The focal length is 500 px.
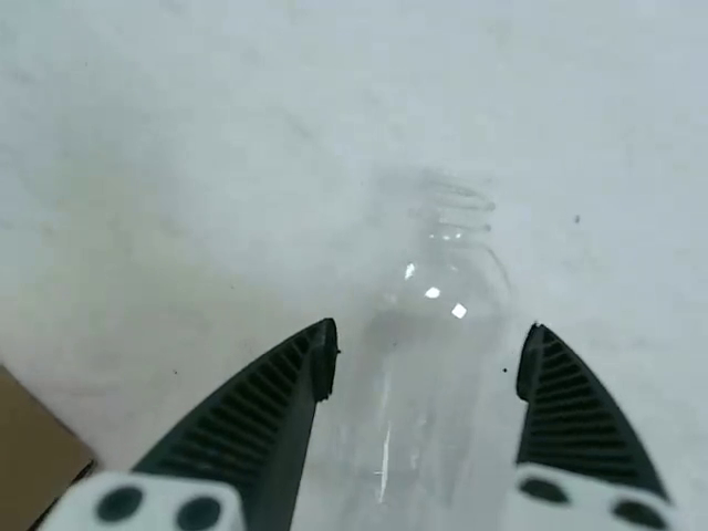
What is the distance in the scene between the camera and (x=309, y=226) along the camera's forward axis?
15.4 centimetres

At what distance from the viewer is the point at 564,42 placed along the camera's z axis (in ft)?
0.43

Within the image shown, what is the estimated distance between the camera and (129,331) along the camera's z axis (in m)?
0.17

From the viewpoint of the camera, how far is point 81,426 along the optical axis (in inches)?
7.44

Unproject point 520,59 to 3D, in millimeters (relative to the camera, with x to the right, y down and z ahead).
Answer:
(42, -55, 133)

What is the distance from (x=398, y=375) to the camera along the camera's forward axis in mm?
166

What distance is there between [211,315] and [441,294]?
77 millimetres

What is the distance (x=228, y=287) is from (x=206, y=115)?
0.177ft

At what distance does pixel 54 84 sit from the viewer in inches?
5.90

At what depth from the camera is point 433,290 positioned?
0.15m

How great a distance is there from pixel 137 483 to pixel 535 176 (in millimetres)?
121

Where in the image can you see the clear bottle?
[437, 321]

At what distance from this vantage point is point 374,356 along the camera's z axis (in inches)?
6.50

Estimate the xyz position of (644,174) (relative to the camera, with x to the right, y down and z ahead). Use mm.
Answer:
(78, -25, 139)

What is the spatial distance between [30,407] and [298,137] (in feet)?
0.46
